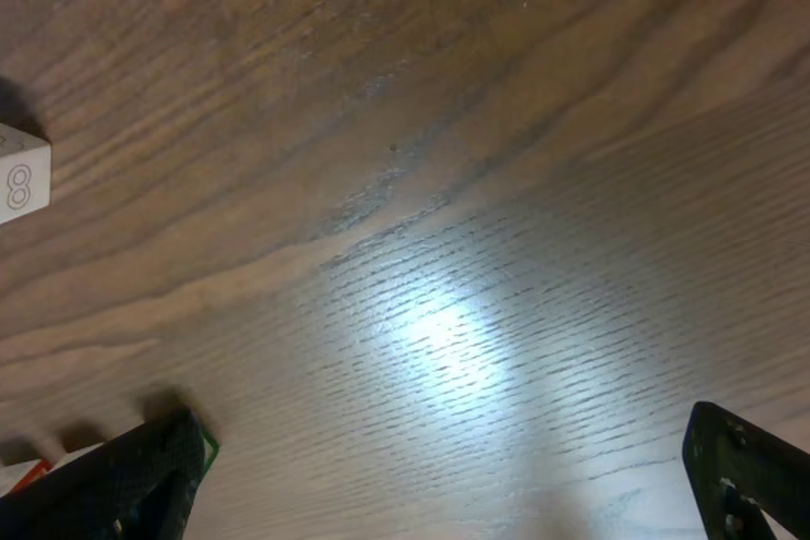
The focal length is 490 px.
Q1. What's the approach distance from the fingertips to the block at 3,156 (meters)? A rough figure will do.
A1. Approximately 0.11 meters.

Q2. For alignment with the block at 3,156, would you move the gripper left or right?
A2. Left, I think.

